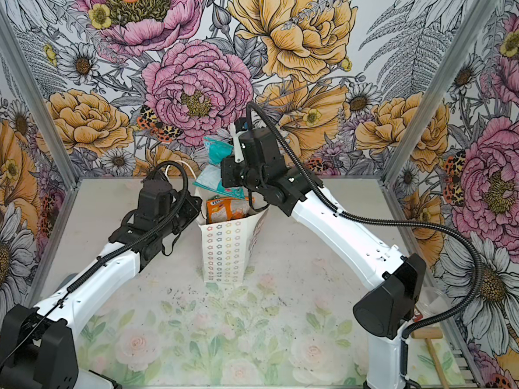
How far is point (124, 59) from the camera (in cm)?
93.7
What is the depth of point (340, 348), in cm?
85.4
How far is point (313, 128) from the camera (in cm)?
111.2
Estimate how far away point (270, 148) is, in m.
0.60
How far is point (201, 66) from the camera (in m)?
0.95
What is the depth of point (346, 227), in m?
0.53
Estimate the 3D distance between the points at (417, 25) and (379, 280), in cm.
75.6
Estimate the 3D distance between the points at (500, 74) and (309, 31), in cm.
46.5
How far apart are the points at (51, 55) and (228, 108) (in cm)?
52.1
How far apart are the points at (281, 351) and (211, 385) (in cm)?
19.4
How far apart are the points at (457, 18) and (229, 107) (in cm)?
63.4
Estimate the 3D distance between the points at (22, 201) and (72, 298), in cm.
63.1
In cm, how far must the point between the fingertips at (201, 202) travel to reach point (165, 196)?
20.7
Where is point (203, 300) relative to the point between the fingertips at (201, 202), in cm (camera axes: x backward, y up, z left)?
-9.4, -27.5, 0.0
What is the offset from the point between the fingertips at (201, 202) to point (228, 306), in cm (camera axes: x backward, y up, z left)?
-8.3, -28.8, -7.0
